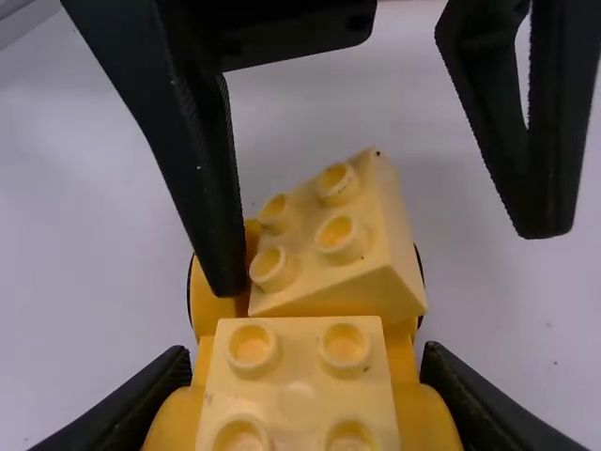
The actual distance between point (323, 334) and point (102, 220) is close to 12 centimetres.
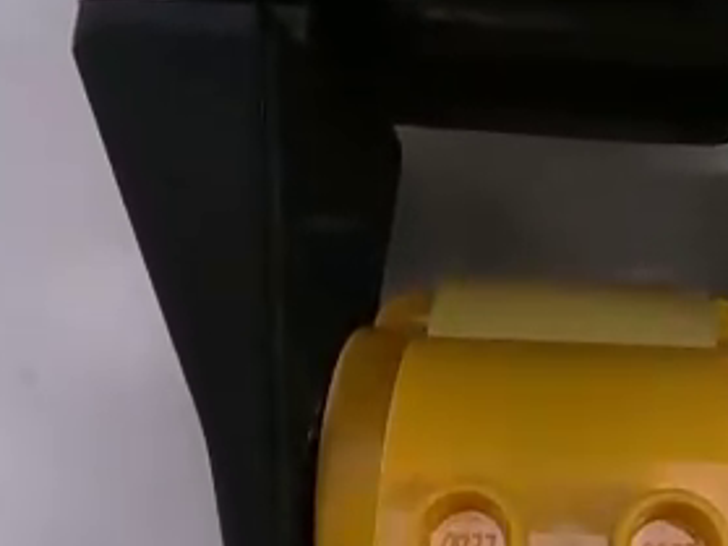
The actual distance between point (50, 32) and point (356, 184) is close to 9 centimetres.
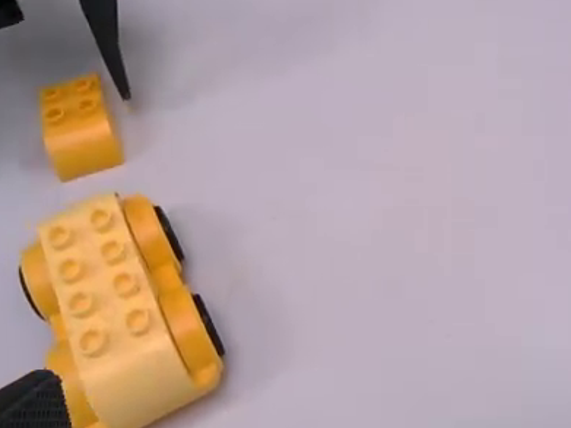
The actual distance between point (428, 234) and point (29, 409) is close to 20 centimetres.
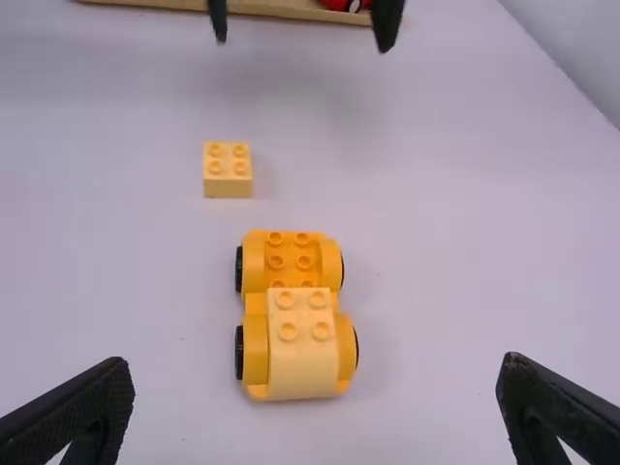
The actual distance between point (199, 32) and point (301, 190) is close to 22 centimetres.
